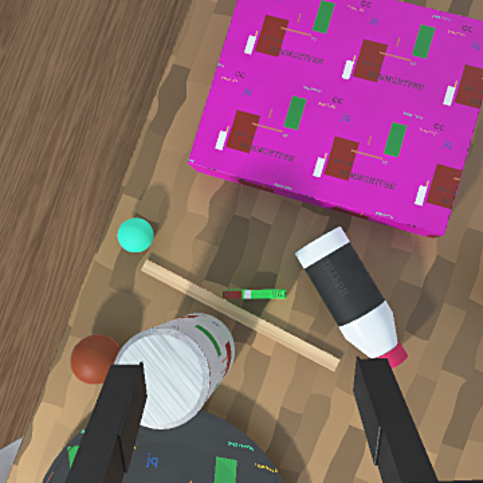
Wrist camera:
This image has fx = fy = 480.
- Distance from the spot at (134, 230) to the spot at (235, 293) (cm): 10.5
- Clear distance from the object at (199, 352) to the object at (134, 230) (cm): 6.8
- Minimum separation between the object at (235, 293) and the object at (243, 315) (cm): 0.5
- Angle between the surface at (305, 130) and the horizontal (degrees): 0
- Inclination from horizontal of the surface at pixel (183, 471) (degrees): 0
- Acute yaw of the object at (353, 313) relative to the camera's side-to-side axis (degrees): 60
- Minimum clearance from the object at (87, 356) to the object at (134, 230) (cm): 7.6
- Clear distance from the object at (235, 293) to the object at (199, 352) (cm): 2.3
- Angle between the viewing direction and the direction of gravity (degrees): 8
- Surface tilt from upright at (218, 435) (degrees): 69
